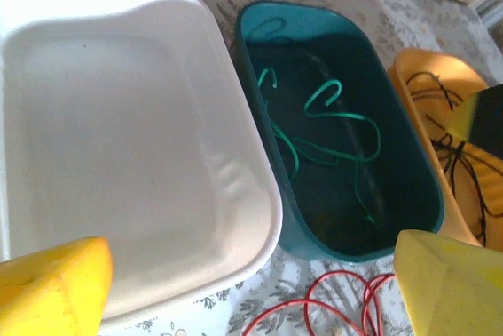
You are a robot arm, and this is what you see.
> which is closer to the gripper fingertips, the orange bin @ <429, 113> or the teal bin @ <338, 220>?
the teal bin
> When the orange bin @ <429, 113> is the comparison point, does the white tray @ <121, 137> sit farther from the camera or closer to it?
closer
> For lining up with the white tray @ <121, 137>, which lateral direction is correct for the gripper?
left
